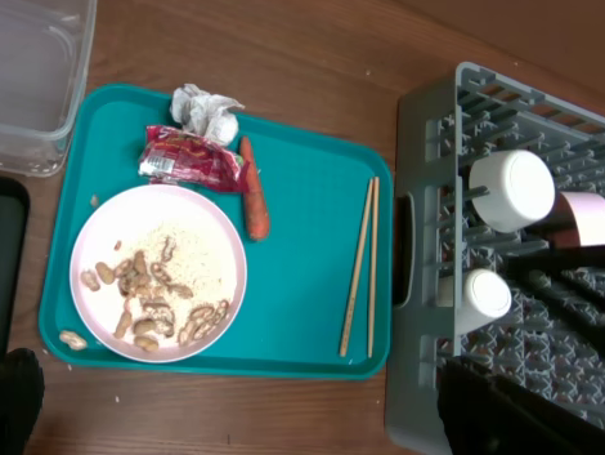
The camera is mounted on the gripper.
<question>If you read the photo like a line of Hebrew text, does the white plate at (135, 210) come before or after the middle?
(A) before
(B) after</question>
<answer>B</answer>
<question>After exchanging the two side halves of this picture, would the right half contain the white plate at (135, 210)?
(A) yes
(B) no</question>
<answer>A</answer>
